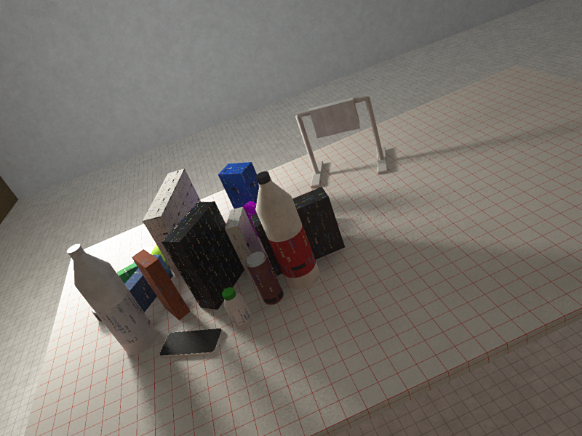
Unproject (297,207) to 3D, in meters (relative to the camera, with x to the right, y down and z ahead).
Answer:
(0.017, -0.026, 1.133)

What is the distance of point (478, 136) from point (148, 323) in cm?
113.4

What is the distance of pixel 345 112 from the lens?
142.5 cm

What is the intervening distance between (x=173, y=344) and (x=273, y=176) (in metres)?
0.767

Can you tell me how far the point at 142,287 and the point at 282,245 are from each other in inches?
17.82

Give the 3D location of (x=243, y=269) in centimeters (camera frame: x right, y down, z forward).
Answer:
(-13.2, 14.2, 127.0)

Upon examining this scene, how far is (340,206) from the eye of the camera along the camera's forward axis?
138.7cm

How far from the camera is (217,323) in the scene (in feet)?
3.715

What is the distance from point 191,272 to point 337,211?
1.575 ft

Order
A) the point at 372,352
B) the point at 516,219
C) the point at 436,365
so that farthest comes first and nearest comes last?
the point at 516,219, the point at 372,352, the point at 436,365

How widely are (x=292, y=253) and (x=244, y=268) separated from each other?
9.71 inches

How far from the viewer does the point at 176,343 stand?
43.64 inches

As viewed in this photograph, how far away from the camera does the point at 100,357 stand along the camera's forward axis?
1166 mm

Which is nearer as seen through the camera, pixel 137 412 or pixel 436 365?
pixel 436 365

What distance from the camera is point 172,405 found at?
97.0 cm

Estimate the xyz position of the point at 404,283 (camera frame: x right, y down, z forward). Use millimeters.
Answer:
(257, 150, 1043)

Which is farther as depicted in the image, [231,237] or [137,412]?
[231,237]

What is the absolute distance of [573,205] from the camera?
107.7 cm

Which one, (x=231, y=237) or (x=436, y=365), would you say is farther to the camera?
(x=231, y=237)

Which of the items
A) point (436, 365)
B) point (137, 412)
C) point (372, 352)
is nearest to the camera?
point (436, 365)

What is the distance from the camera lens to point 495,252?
1.033m

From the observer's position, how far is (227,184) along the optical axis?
4.793 feet

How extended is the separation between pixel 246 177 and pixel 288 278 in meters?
0.420
